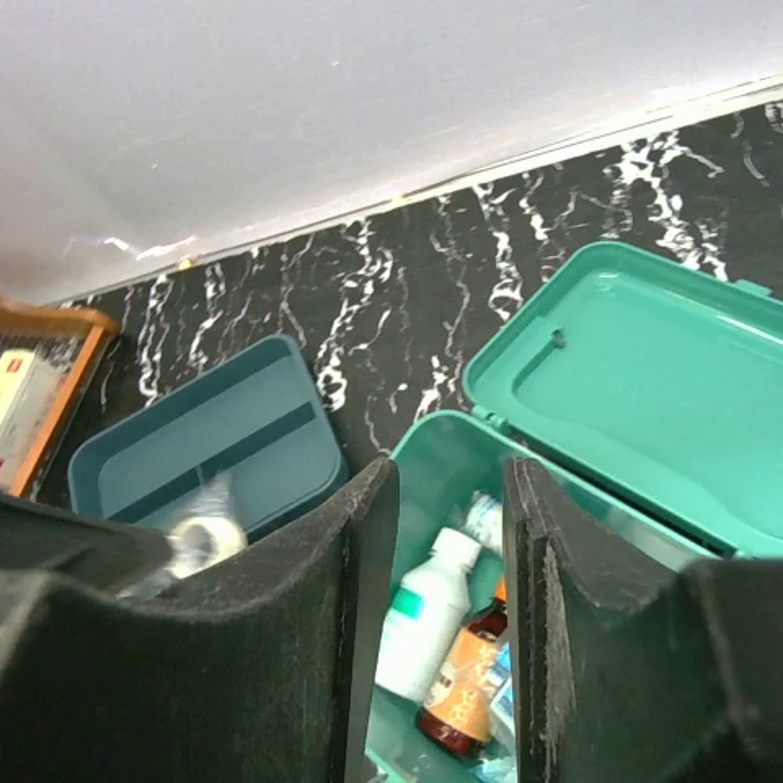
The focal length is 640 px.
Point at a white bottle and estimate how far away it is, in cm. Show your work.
Pixel: (429, 607)
Opposite edges: (388, 688), (465, 535)
Apparent span = sqrt((465 - 388)**2 + (688 - 535)**2) = 171 px
True span ~ 9.7 cm
Distance = focal length * true span / apparent span = 640 * 9.7 / 171 = 36.3 cm
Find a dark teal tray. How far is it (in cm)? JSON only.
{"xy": [248, 423], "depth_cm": 52.9}
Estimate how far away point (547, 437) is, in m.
0.333
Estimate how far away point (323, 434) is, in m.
0.506
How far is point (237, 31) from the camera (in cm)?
48.6
